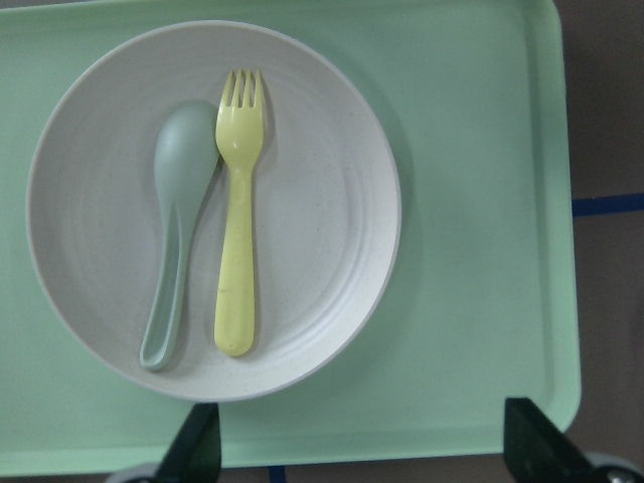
> Would you say the fork at 239,118 sits to the left of the claw? Reply YES or NO.
YES
> In this gripper-camera shot, is the spoon at 186,155 positioned more than 10 cm from the fingertips, measured point to point? Reply YES or NO.
YES
> Is the plate at 327,188 placed to the left of the hand? Reply YES or NO.
YES
> Which vertical image direction gets the gripper out of the way of the plate at 327,188?
down
> Would the fingertips move past the fork at 239,118 with the gripper advancing 5.7 cm? Reply YES or NO.
NO
